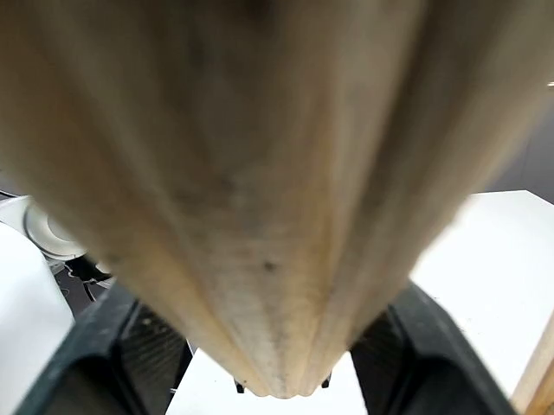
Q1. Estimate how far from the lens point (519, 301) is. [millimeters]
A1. 419 millimeters

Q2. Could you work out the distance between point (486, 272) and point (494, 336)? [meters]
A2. 0.156 meters

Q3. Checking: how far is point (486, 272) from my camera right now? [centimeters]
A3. 48.9 centimeters

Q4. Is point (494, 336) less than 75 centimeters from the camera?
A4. yes

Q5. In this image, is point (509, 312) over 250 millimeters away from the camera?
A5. yes

